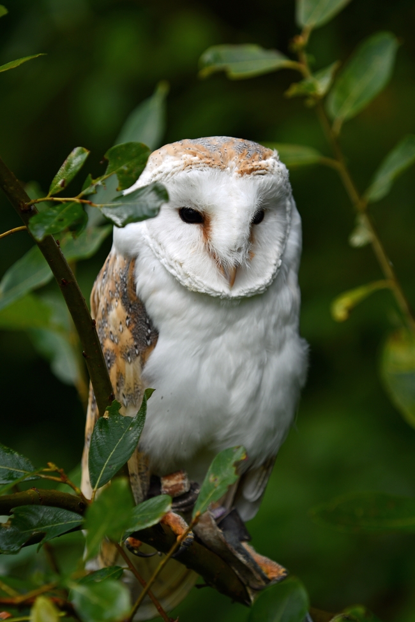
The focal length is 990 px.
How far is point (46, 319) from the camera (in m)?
0.693
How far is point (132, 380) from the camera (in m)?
0.659
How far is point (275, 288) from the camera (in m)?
0.660
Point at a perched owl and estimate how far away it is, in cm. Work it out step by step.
Location: (205, 332)
Edges: (170, 607), (216, 136)
Size in pixels = √((216 - 170)² + (607 - 136)²) = 473 px
Physical size ≈ 31.0 cm
Depth = focal length · physical size / size in pixels = 990 · 31.0 / 473 = 64.9 cm
